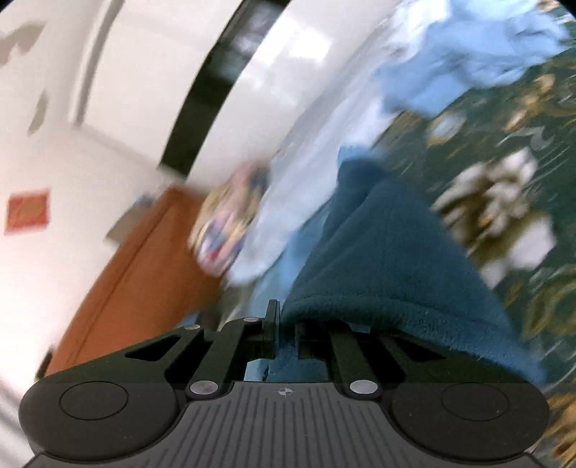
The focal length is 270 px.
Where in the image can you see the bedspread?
(521, 151)

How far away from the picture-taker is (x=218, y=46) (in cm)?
142.7

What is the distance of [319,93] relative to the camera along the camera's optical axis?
161.1 cm

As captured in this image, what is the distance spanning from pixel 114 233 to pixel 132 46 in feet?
4.794

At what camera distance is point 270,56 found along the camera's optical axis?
147.1cm

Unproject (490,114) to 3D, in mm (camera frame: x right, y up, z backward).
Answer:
(252, 163, -229)

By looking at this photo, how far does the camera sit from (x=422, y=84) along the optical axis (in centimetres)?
31.4

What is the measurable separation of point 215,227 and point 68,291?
912mm

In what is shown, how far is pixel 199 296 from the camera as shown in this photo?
1.336 meters

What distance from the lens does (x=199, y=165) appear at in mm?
2026

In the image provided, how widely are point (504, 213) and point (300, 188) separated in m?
0.523

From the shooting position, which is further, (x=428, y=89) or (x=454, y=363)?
(x=428, y=89)

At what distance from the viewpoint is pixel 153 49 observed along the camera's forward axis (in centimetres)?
141.5

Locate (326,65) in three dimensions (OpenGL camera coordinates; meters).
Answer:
(0.271, 1.198, -1.476)

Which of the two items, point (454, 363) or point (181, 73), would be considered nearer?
point (454, 363)

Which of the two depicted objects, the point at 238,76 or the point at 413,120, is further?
the point at 238,76

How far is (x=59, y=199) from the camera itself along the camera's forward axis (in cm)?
134.5

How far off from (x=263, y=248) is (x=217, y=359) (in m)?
0.710
